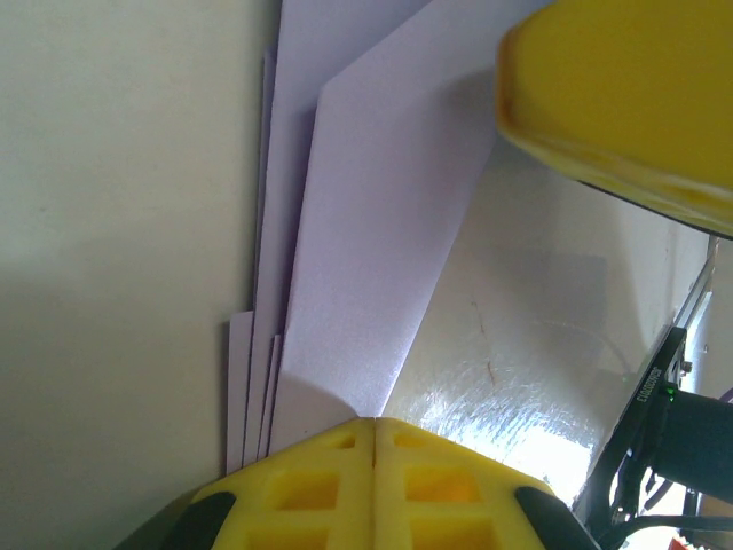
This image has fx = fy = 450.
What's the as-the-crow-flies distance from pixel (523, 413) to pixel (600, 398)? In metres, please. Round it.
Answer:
0.10 m
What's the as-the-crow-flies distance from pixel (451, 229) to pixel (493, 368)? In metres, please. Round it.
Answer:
0.05 m
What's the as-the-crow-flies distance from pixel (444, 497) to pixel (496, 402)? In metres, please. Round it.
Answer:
0.08 m
